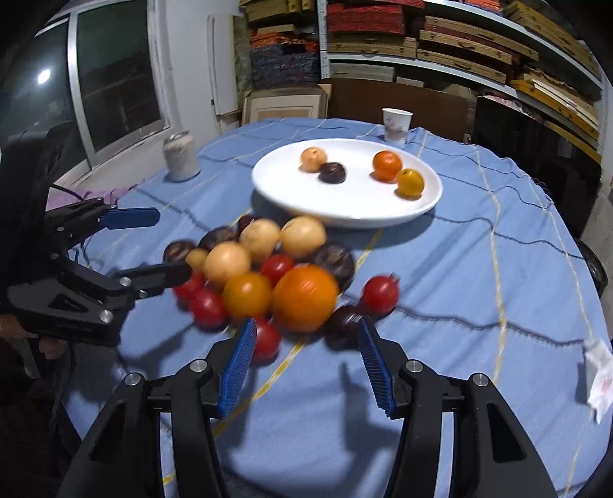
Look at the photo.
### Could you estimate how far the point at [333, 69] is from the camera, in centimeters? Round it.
110

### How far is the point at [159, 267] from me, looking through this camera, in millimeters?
123

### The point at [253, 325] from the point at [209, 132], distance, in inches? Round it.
65

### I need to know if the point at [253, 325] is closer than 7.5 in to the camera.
yes

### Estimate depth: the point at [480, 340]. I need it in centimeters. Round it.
14

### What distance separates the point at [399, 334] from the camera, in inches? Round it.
6

